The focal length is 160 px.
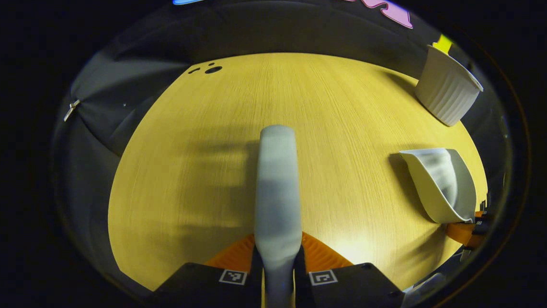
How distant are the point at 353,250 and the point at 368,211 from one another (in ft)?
0.17

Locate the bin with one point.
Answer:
(449,91)

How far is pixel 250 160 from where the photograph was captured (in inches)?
7.18

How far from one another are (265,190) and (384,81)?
17.97 inches

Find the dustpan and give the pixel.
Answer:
[441,183]

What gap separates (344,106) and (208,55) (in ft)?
1.62

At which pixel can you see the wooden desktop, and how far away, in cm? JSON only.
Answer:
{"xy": [185, 156], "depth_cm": 19.1}

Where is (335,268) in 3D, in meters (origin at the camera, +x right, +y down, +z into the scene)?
(0.036, 0.076, 0.060)

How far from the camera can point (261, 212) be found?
0.355 ft

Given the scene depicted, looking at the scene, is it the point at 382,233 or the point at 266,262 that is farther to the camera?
the point at 382,233

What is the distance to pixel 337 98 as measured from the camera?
0.24 m

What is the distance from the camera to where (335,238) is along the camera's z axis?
126mm

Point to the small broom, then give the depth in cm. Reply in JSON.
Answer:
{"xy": [276, 189], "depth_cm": 11.9}

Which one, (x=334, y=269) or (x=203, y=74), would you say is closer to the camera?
(x=334, y=269)

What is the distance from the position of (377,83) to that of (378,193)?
0.33 m

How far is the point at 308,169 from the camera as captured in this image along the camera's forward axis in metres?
0.17

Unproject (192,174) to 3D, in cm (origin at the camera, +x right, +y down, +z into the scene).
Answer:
(-10.3, 2.8, 17.5)

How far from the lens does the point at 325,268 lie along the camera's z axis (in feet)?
0.22

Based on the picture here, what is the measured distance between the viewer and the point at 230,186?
0.16 m

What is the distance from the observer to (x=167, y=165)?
184 millimetres
